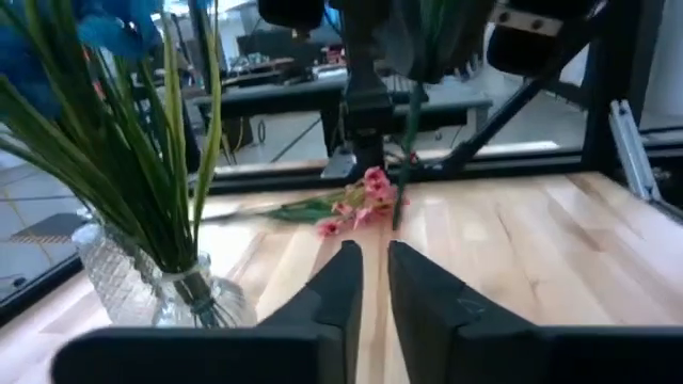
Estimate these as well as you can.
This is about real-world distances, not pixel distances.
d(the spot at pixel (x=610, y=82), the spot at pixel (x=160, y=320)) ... 60.4 centimetres
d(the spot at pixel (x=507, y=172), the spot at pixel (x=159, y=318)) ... 53.2 centimetres
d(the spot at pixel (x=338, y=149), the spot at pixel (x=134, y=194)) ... 58.2 centimetres
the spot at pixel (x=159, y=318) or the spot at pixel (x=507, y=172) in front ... the spot at pixel (x=159, y=318)
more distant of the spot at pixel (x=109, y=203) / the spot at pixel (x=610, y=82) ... the spot at pixel (x=610, y=82)
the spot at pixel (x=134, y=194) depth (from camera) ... 16.6 centimetres
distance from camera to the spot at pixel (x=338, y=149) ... 73.4 centimetres
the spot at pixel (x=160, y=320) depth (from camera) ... 19.1 centimetres
